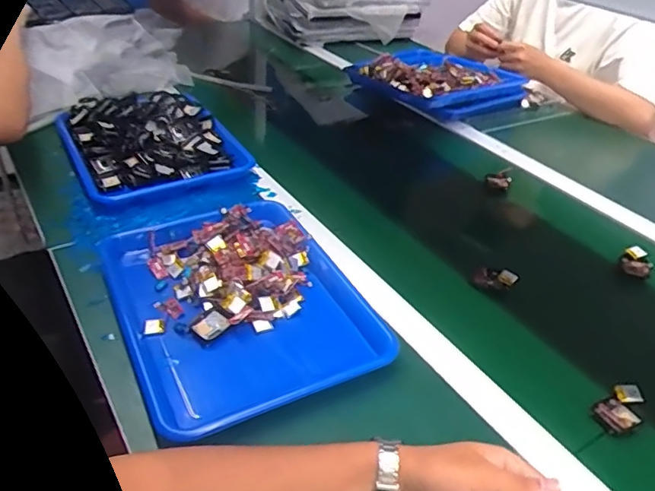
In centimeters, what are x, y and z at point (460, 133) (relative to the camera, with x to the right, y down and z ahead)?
(24.2, -20.4, 103.0)

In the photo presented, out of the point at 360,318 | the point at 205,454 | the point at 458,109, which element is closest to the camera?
the point at 205,454

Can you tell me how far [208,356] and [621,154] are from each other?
38.44 inches

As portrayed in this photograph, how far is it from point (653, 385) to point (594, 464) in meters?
0.463

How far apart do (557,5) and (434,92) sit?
1.367ft

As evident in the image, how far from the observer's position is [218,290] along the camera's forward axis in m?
0.627

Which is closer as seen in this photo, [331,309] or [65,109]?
[331,309]

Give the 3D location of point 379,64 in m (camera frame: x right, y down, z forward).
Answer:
(0.101, -0.347, 1.085)

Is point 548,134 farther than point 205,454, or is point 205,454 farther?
point 548,134

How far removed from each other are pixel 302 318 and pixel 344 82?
3.281ft

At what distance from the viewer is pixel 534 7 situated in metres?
1.276

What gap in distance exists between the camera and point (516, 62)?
114.7 centimetres

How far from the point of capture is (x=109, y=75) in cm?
106.8

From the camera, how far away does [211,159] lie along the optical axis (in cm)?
87.5

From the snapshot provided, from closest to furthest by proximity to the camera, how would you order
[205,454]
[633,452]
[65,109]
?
[205,454]
[633,452]
[65,109]

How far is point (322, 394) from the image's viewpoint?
0.525m

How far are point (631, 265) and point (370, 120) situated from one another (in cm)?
59.9

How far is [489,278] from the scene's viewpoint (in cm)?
69.3

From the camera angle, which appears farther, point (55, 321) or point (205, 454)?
point (55, 321)

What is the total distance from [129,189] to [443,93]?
22.79 inches

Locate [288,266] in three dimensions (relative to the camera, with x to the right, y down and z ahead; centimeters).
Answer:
(-4.6, 2.5, 67.1)

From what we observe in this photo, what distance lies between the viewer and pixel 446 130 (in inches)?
40.93

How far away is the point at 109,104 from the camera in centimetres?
96.7
